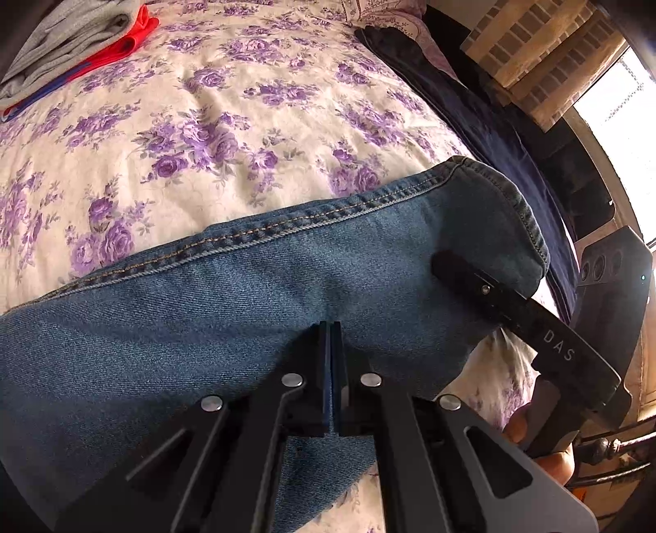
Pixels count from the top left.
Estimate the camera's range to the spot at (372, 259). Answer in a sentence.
The range from the camera to the spot at (372, 259) is 5.1 in.
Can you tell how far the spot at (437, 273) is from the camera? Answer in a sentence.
The spot at (437, 273) has a depth from the camera of 5.6 in.
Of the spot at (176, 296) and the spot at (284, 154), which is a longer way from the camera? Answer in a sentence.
Measured from the camera, the farther of the spot at (176, 296) and the spot at (284, 154) is the spot at (284, 154).
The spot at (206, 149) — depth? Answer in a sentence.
Seen from the camera, the spot at (206, 149) lies at a depth of 5.0 in.
